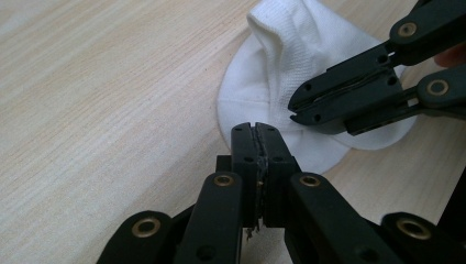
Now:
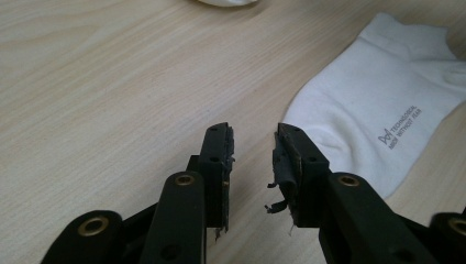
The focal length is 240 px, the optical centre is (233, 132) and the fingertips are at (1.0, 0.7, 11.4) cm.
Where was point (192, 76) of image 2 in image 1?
[130, 60]
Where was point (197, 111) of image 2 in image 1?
[136, 101]
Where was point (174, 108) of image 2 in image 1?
[108, 100]
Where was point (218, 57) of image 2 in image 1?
[161, 35]
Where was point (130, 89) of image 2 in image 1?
[54, 83]
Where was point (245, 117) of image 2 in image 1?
[194, 102]
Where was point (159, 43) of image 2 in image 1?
[90, 24]
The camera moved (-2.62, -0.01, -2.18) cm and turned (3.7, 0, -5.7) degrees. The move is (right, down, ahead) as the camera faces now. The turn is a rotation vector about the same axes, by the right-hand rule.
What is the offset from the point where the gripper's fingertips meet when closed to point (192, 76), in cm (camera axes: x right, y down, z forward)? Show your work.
Same point in image 1: (130, 60)
Lens distortion: small
With the camera's turn undone = (130, 60) rotated by (-3.7, 0, 5.7) degrees = (139, 67)
Parallax in x = 139 - 192 = -53 px
Pixels from centre = 139 - 233 = -94 px
Depth = (focal length * move right - pixels from centre * move ahead) / parallax = (240 * (-2.62) - (-94) * (-2.18)) / (-53) = (-628.8 - 204.92) / (-53) = -833.72 / (-53) = 15.7 cm
Right of the camera = (x - centre x) * depth / focal length = (192 - 233) * 15.7 / 240 = -2.7 cm
Down from the camera = (y - centre y) * depth / focal length = (76 - 132) * 15.7 / 240 = -3.7 cm
From the fingertips = (right, down, depth) - fingertips = (-2.7, -3.7, 15.7) - (1.0, 0.7, 11.4) = (-3.7, -4.4, 4.3) cm
If I closed now, would that point be between the fingertips? no
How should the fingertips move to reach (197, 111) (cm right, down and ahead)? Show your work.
Same point in image 1: (136, 101)
Lens distortion: small
With the camera's turn undone = (136, 101) rotated by (-3.7, 0, 5.7) degrees = (139, 107)
Parallax in x = 139 - 197 = -58 px
Pixels from centre = 139 - 233 = -94 px
Depth = (focal length * move right - pixels from centre * move ahead) / parallax = (240 * (-2.62) - (-94) * (-2.18)) / (-58) = (-628.8 - 204.92) / (-58) = -833.72 / (-58) = 14.4 cm
Right of the camera = (x - centre x) * depth / focal length = (197 - 233) * 14.4 / 240 = -2.2 cm
Down from the camera = (y - centre y) * depth / focal length = (111 - 132) * 14.4 / 240 = -1.3 cm
From the fingertips = (right, down, depth) - fingertips = (-2.2, -1.3, 14.4) - (1.0, 0.7, 11.4) = (-3.2, -2.0, 3.0) cm
If I closed now, would that point be between the fingertips? no
